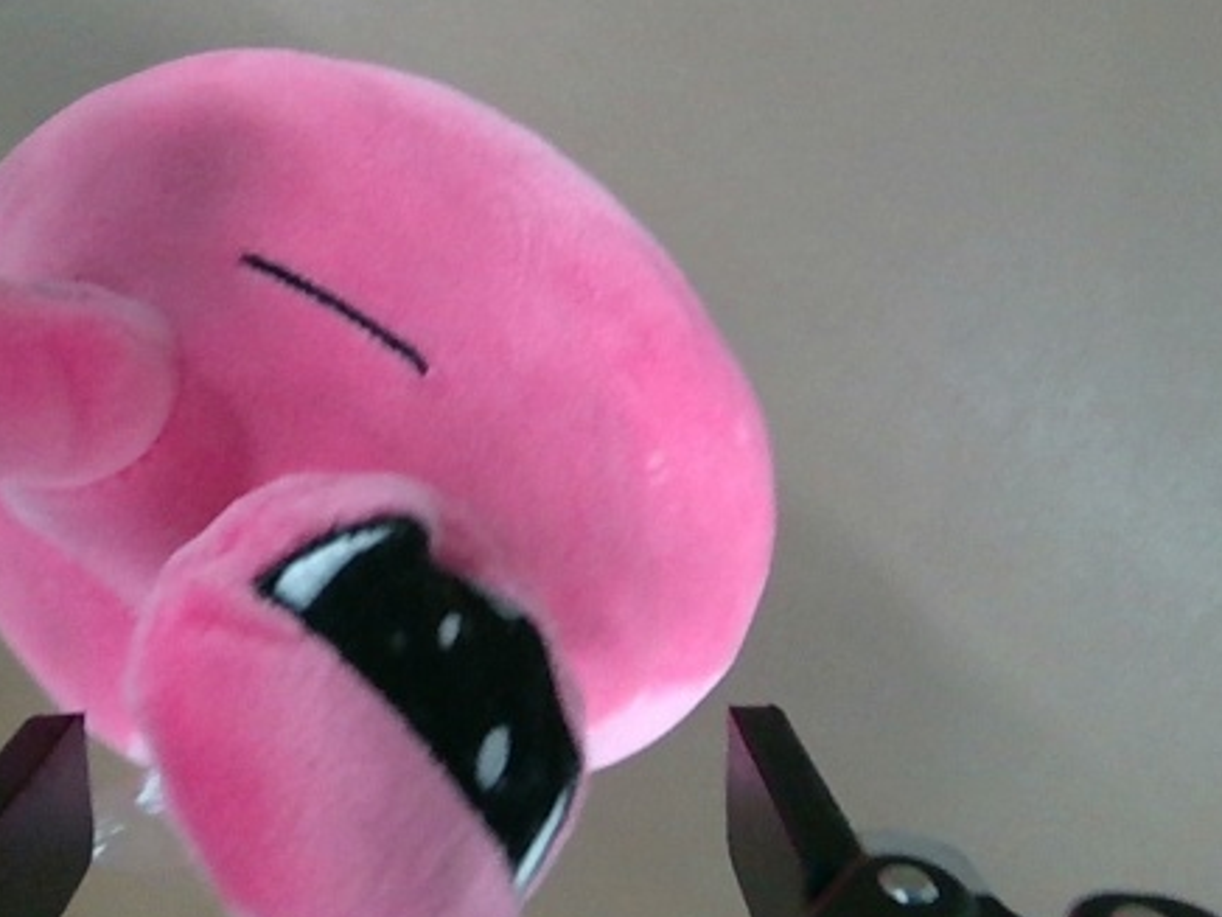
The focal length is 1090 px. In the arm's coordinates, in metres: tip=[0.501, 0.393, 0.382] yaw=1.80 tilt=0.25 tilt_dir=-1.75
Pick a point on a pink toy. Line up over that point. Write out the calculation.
Pink toy: pixel (346, 452)
Spot straight below the gripper: (428, 702)
Error right in the picture ~ -0.030 m
Error up in the picture ~ 0.034 m
Picture right, in the arm's axes = (cos(yaw), sin(yaw)) = (cos(1.80), sin(1.80)) = (-0.227, 0.974)
Picture up, in the arm's axes = (-sin(yaw), cos(yaw)) = (-0.974, -0.227)
Move = error right * picture right + error up * picture up = -0.030 * (-0.227, 0.974) + 0.034 * (-0.974, -0.227) = (-0.026, -0.037) m
Target = tip + move = (0.501, 0.393) + (-0.026, -0.037) = (0.475, 0.356) m
Length of the move = sqrt((-0.026)**2 + (-0.037)**2) = 0.045 m
Already lined up (within 0.02 m)? 0.045 >= 0.02, so no
